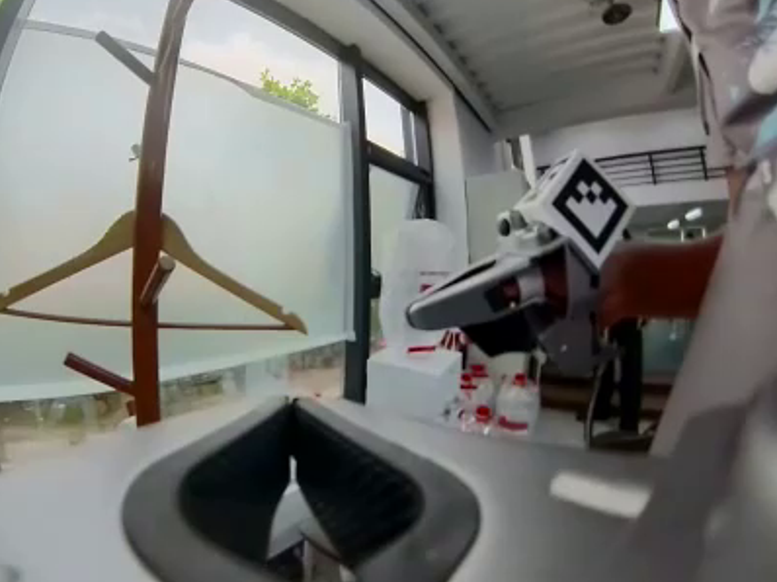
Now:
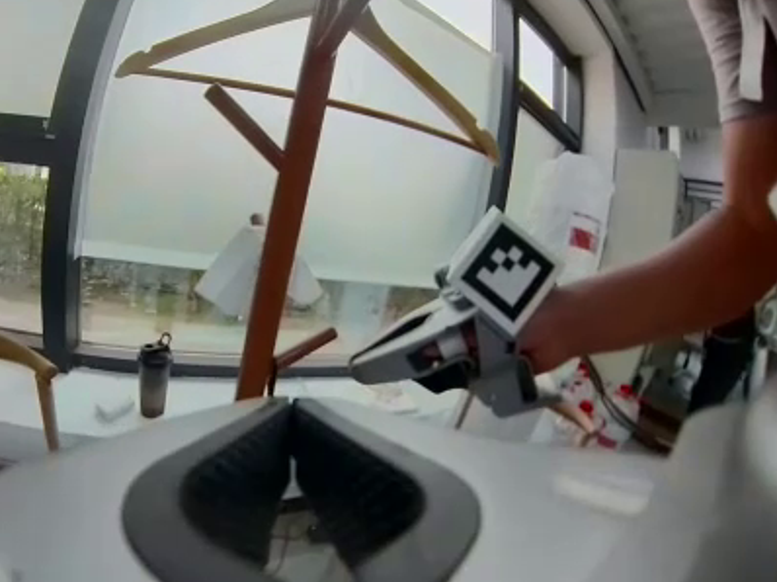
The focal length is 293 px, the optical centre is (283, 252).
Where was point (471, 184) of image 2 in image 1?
[335, 245]
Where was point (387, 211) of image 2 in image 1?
[262, 291]
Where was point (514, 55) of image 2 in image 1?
[360, 119]
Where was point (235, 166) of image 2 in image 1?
[111, 284]
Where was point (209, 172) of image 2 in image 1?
[88, 294]
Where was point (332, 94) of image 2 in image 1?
[194, 197]
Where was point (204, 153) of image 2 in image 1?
[79, 277]
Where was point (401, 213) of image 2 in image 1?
[275, 289]
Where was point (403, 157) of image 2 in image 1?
[268, 239]
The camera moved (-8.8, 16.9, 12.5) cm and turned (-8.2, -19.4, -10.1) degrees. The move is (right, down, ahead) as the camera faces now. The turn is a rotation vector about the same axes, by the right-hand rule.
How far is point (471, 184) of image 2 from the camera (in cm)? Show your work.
Match in image 1: (335, 245)
Lens distortion: too large to triangulate
Depth ≈ 123.2 cm
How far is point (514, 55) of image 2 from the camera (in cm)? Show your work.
Match in image 1: (360, 119)
Lens distortion: too large to triangulate
Depth ≈ 108.7 cm
